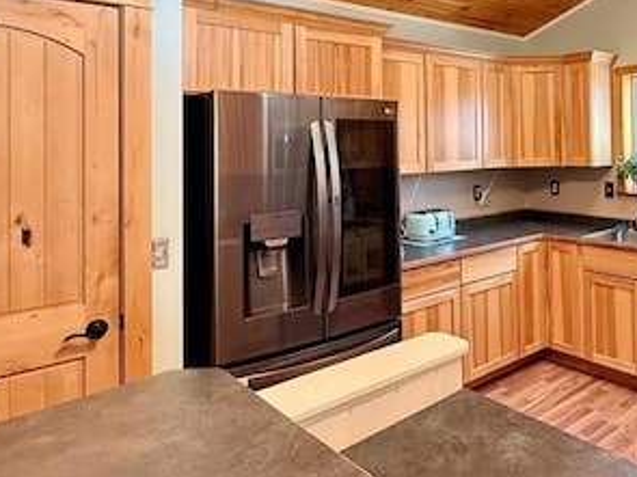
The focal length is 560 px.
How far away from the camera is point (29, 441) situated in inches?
47.1

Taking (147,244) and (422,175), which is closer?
(147,244)

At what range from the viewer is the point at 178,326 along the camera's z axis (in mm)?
2354

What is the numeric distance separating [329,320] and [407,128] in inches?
51.5

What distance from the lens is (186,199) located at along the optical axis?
2.40 metres

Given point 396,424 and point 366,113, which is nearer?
point 396,424

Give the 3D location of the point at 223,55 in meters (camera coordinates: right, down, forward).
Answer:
(-0.40, -0.83, 2.57)

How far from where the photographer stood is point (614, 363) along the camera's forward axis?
3.36 metres

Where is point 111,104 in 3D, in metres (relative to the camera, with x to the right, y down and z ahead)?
(-0.67, -0.48, 2.10)

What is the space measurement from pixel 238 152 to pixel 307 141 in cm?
30

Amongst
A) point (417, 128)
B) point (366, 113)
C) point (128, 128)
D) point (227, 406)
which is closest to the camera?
point (227, 406)

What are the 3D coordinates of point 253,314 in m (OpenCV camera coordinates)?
(-0.22, 0.27, 2.45)

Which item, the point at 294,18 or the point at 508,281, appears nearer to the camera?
the point at 294,18

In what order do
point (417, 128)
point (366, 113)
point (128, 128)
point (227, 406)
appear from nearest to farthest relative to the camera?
point (227, 406) → point (128, 128) → point (366, 113) → point (417, 128)

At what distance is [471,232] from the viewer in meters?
3.96

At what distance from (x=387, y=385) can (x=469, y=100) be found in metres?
2.72

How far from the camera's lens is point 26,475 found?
1.07 meters

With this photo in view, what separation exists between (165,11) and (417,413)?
1.65 meters

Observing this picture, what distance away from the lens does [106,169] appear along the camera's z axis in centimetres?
213

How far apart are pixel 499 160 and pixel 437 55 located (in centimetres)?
92

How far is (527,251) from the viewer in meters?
3.64

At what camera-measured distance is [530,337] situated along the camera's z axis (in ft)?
12.2

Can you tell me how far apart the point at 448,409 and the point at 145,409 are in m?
0.60
